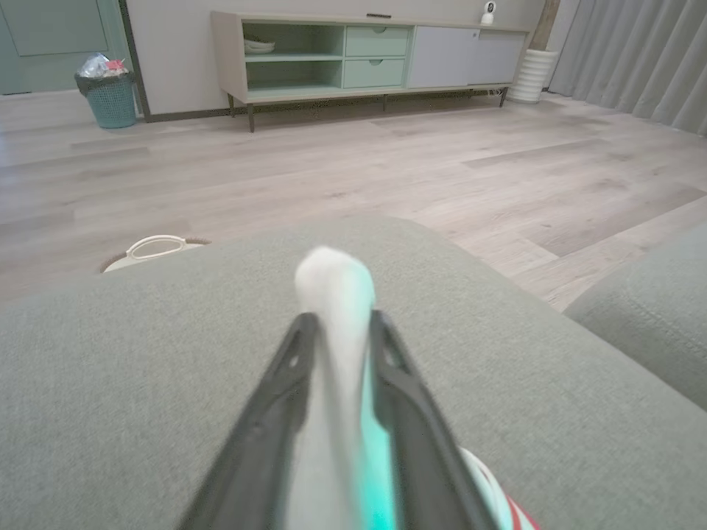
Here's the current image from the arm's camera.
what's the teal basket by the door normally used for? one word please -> trash
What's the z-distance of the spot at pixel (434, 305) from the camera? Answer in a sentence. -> The camera's distance to the spot at pixel (434, 305) comes out to 1.0ft.
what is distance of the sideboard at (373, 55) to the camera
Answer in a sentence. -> From where the picture was taken, the sideboard at (373, 55) is about 6.8ft away.
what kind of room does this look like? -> a living room
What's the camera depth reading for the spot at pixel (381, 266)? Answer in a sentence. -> Along the camera's viewing axis, the spot at pixel (381, 266) is 1.2ft out.
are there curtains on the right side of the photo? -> yes, grey ones
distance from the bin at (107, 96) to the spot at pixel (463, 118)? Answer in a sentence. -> The direct distance between the bin at (107, 96) and the spot at pixel (463, 118) works out to 6.7ft.
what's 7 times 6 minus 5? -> it's 37
